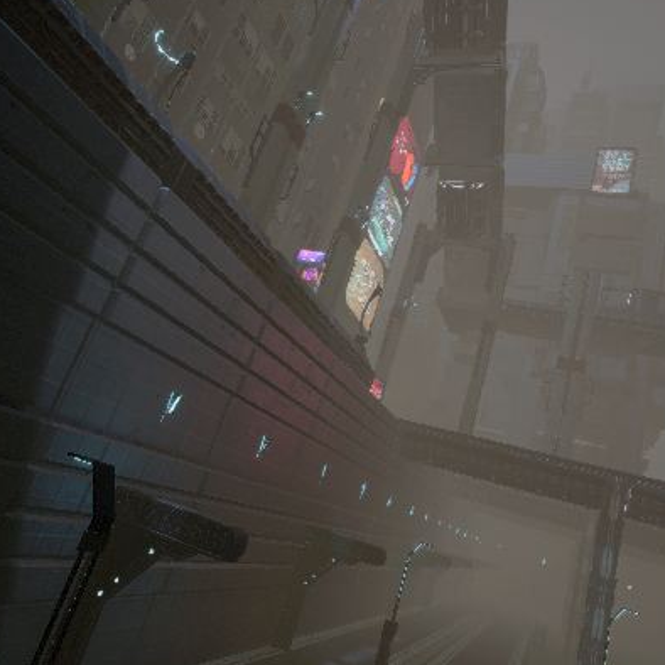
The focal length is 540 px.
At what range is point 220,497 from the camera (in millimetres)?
17523

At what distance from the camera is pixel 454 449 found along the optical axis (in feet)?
109

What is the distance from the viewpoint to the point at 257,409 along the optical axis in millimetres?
18997

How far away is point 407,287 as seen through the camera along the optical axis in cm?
4451

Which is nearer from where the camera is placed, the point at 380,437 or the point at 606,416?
the point at 380,437

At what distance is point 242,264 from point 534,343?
49317 millimetres

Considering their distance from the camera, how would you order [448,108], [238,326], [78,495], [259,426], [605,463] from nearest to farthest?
[78,495]
[238,326]
[259,426]
[448,108]
[605,463]

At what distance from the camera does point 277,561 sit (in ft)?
71.6

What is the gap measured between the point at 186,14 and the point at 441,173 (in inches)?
878

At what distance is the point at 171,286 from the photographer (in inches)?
553

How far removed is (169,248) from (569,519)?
4541 cm

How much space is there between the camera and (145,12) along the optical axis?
84.2ft

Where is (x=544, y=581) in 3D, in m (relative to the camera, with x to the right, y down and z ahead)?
(31.41, 36.78, 78.56)

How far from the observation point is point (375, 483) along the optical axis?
32.0m

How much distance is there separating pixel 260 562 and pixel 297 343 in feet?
27.7

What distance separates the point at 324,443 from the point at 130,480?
442 inches

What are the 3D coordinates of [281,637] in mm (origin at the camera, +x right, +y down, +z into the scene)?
(-2072, 12581, 22551)

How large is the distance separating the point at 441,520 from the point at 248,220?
4130cm

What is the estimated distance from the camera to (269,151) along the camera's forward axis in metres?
24.4

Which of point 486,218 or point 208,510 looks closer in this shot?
point 208,510

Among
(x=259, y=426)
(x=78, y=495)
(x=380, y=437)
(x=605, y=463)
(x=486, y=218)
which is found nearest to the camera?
(x=78, y=495)

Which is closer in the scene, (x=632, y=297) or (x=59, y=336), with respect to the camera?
(x=59, y=336)

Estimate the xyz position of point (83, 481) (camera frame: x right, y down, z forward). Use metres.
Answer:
(-5.62, 3.39, 12.60)
